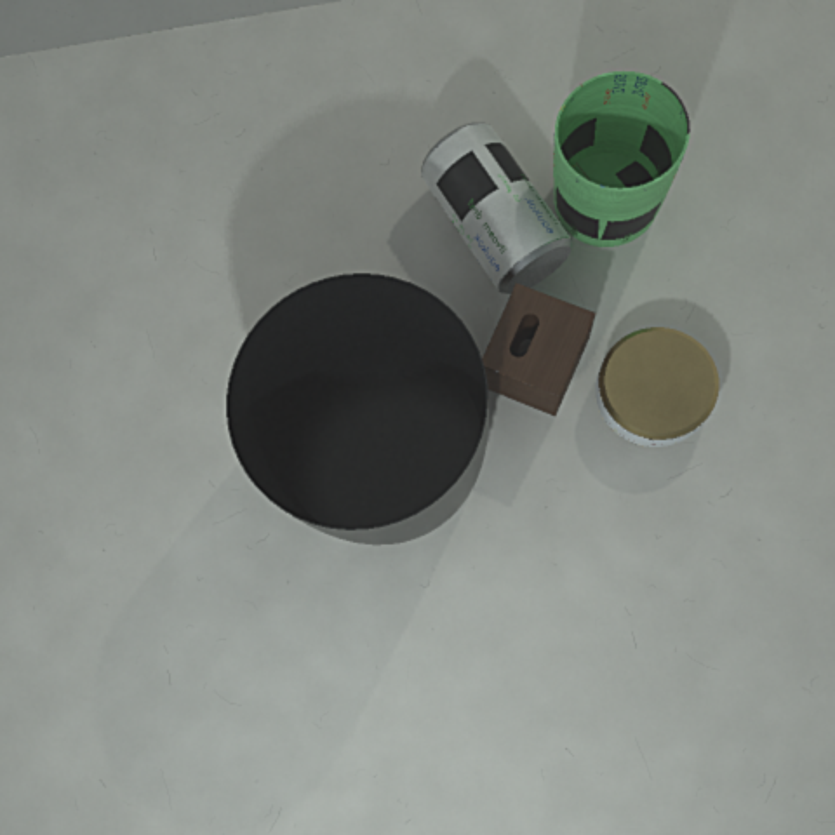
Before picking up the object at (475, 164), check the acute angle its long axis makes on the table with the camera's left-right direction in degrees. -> 59°
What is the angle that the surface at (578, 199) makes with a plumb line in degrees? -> 2°
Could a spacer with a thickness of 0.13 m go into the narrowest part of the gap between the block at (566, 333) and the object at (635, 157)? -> No
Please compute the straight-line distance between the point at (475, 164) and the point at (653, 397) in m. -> 0.22 m
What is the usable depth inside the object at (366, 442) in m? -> 0.14 m
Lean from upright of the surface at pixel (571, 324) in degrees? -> 90°
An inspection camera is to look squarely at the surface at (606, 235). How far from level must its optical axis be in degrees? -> 3°
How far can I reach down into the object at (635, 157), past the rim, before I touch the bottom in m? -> 0.11 m
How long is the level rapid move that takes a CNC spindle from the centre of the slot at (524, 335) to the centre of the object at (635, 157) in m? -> 0.15 m
